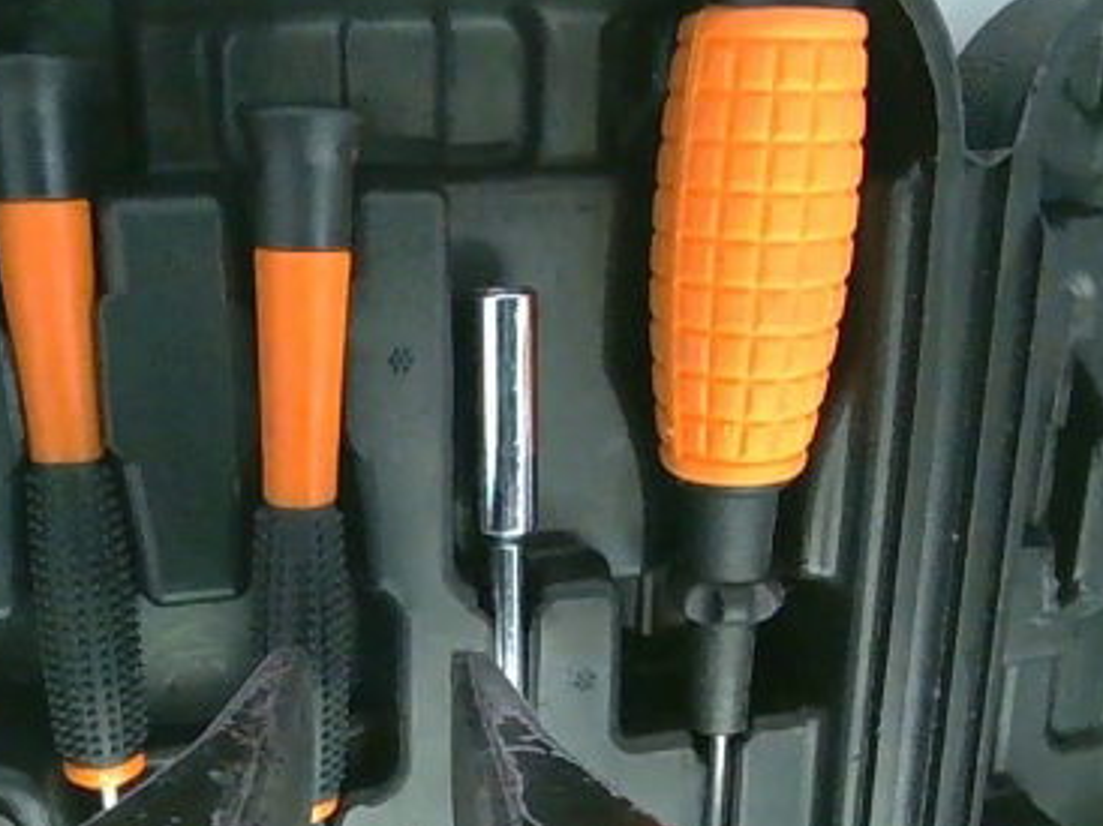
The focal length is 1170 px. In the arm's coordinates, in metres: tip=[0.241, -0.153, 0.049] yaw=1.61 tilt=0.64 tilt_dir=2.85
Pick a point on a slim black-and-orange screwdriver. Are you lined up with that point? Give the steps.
Slim black-and-orange screwdriver: pixel (37, 97)
Spot straight below the gripper: (352, 637)
Gap right in the image ≈ -0.036 m
Gap up in the image ≈ 0.071 m
Image right, in the arm's axes = (cos(yaw), sin(yaw)) = (cos(1.61), sin(1.61)) = (-0.039, 0.999)
Image up, in the arm's axes = (-sin(yaw), cos(yaw)) = (-0.999, -0.039)
Move = gap right · image right + gap up · image up = -0.036 · (-0.039, 0.999) + 0.071 · (-0.999, -0.039) = (-0.070, -0.039) m
Goal = tip + move = (0.241, -0.153) + (-0.070, -0.039) = (0.171, -0.192) m
Length of the move = √((-0.070)² + (-0.039)²) = 0.080 m
Lined up (within 0.02 m)? 0.080 ≥ 0.02, so no
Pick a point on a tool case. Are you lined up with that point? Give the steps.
Tool case: pixel (1098, 301)
Spot straight below the gripper: (352, 637)
Gap right in the image ≈ 0.120 m
Gap up in the image ≈ 0.044 m
Image right, in the arm's axes = (cos(yaw), sin(yaw)) = (cos(1.61), sin(1.61)) = (-0.039, 0.999)
Image up, in the arm's axes = (-sin(yaw), cos(yaw)) = (-0.999, -0.039)
Move = gap right · image right + gap up · image up = 0.120 · (-0.039, 0.999) + 0.044 · (-0.999, -0.039) = (-0.049, 0.118) m
Goal = tip + move = (0.241, -0.153) + (-0.049, 0.118) = (0.192, -0.035) m
Length of the move = √((-0.049)² + 0.118²) = 0.128 m
Lined up (within 0.02 m)? 0.128 ≥ 0.02, so no
